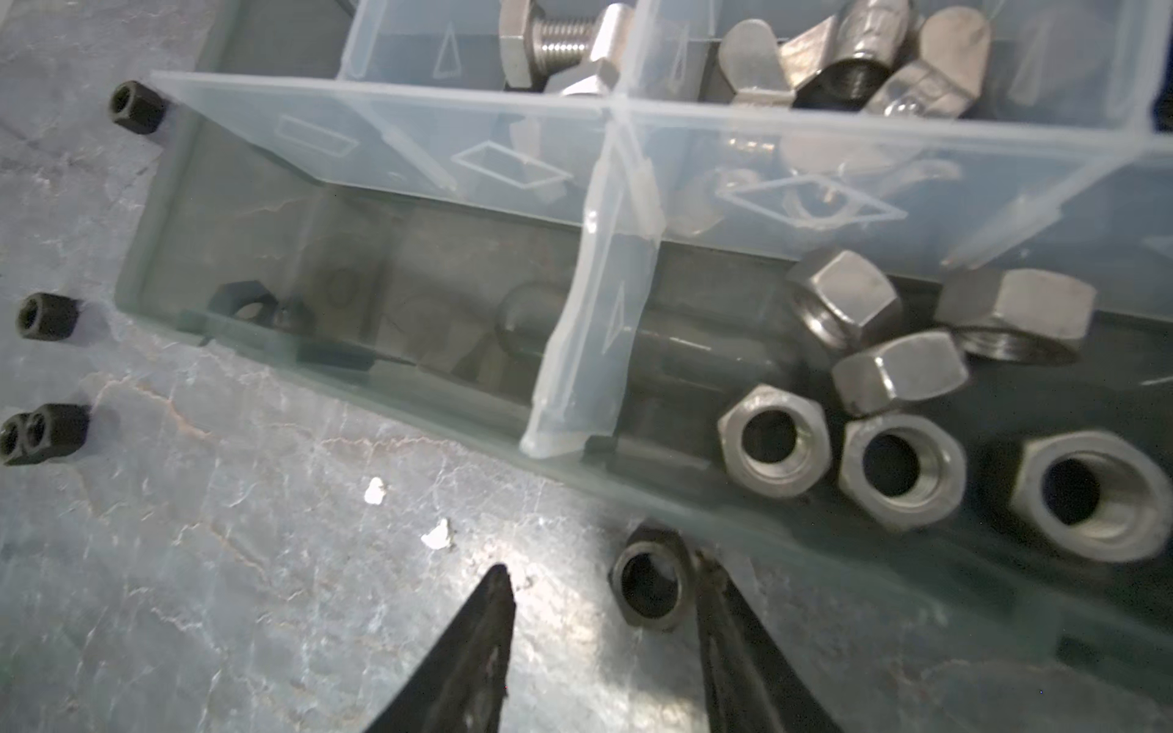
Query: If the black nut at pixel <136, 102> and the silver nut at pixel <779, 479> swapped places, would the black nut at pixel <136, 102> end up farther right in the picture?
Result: yes
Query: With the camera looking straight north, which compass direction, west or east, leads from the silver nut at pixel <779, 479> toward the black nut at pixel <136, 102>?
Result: west
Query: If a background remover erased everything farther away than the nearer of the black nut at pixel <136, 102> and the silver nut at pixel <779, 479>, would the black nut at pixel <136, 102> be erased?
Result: yes
